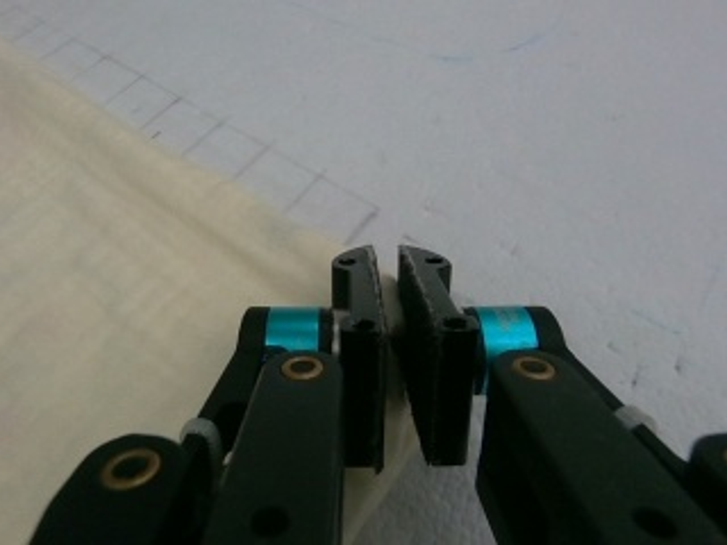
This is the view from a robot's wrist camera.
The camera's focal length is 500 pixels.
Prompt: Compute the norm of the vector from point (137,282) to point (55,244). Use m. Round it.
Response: 0.03 m

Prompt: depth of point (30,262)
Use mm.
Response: 125 mm

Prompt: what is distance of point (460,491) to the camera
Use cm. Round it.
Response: 10 cm

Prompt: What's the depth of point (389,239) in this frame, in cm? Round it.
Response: 13 cm

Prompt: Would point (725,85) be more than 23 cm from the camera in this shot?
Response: No

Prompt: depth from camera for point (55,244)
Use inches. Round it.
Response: 5 in

